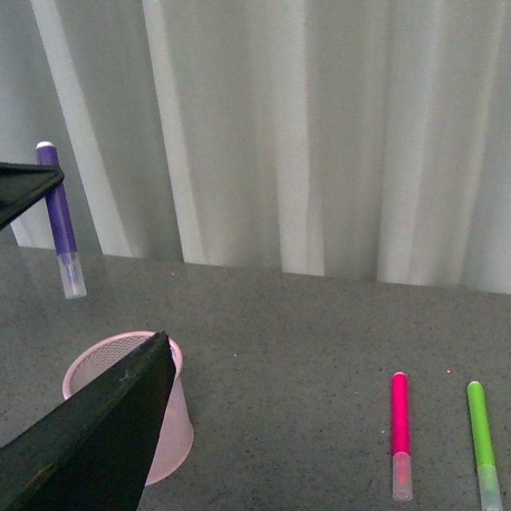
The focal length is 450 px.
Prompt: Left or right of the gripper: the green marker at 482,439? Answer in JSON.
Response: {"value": "right"}

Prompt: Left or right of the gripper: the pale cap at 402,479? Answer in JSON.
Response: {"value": "right"}

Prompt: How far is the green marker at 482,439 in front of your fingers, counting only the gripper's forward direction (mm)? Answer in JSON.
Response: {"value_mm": 181}

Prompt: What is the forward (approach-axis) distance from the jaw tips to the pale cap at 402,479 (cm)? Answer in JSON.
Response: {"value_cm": 14.7}

